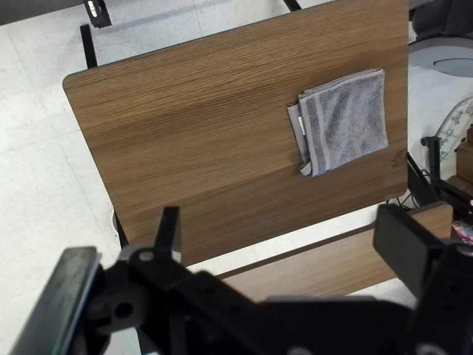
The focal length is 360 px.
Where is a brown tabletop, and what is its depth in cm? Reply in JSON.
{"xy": [193, 132], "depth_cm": 69.4}
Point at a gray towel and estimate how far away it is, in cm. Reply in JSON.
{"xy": [349, 123], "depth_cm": 76.0}
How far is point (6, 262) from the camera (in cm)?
146.9
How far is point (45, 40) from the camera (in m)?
1.156
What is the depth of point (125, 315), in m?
0.113
